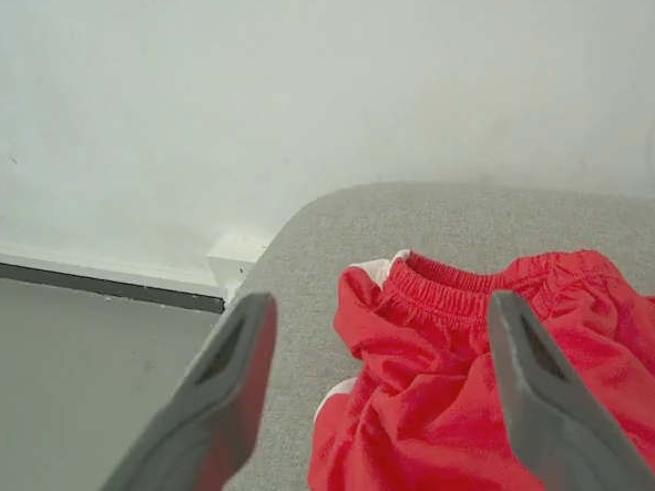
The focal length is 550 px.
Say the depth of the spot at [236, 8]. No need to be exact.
56 cm

